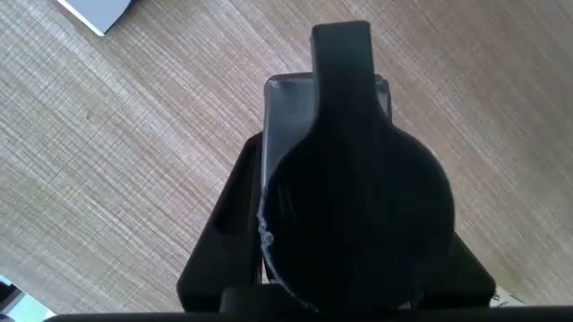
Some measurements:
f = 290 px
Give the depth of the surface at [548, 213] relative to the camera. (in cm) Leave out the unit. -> 21.7
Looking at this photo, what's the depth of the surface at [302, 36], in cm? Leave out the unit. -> 18.4
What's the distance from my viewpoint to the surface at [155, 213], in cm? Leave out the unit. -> 18.2
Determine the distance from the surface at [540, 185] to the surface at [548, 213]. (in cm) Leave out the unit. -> 2.3
